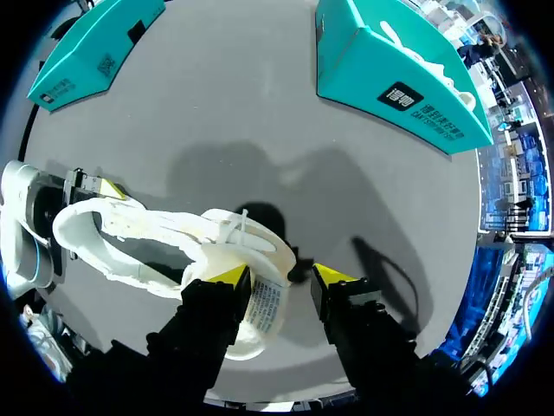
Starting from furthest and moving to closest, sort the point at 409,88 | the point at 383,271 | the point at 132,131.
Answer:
the point at 383,271 → the point at 132,131 → the point at 409,88

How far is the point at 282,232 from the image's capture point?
0.229 m

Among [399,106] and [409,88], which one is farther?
[399,106]

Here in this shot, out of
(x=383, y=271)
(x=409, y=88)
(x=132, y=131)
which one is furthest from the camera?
(x=383, y=271)

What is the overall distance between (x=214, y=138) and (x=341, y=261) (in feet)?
0.792

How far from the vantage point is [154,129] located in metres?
0.205

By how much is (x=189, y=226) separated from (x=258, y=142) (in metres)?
0.135

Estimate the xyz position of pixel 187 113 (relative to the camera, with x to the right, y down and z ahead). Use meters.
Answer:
(-0.132, -0.122, 0.214)

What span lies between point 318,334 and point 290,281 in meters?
0.117

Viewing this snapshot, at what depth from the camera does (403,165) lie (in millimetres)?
265

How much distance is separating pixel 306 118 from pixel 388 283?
0.980ft

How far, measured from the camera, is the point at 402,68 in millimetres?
134

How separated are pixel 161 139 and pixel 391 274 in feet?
1.367

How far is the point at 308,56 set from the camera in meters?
0.245

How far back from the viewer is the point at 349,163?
0.810 ft

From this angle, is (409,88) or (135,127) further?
(135,127)

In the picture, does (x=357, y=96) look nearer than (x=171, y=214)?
No

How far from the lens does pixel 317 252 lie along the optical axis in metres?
0.235

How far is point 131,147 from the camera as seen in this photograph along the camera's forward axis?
0.199 meters

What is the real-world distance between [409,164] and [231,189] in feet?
0.988

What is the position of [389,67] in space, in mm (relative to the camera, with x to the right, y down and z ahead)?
(125, -152, 142)

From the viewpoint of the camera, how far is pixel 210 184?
8.57 inches

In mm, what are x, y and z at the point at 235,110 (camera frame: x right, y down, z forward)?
(-62, -122, 225)
